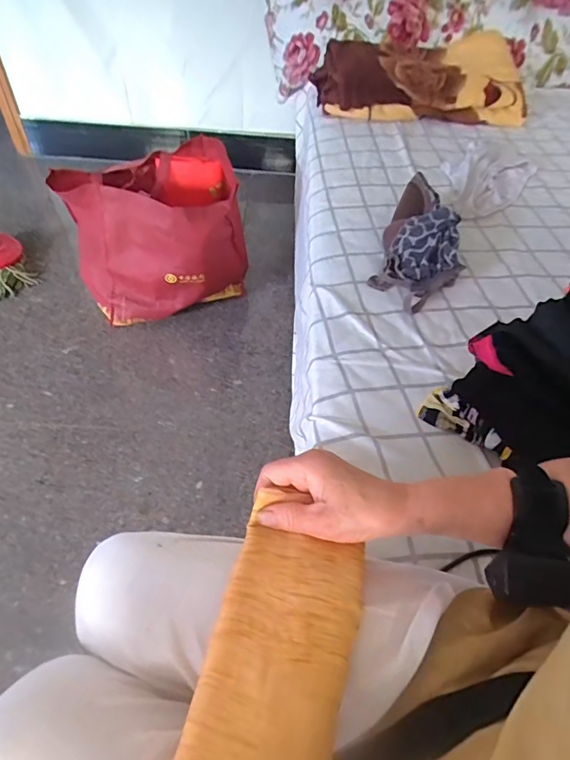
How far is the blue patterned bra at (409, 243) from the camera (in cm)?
69.9
